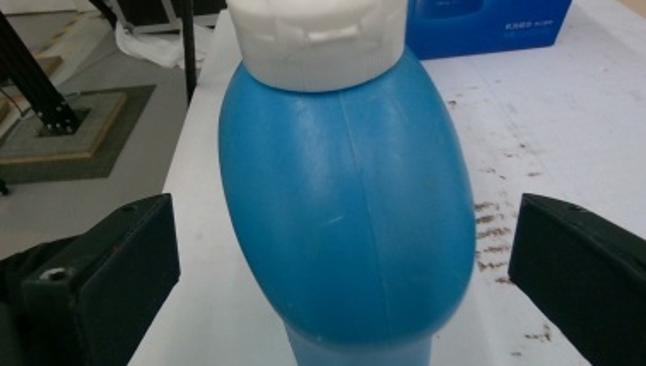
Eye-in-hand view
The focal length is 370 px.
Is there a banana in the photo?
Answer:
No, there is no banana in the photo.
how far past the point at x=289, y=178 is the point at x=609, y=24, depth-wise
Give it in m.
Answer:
0.36 metres
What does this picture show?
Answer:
A blue plastic bottle with a white cap stands on a white, marked-up surface between two dark gripper fingers, with a blue box behind it.
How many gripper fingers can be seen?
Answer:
Two gripper fingers can be seen.
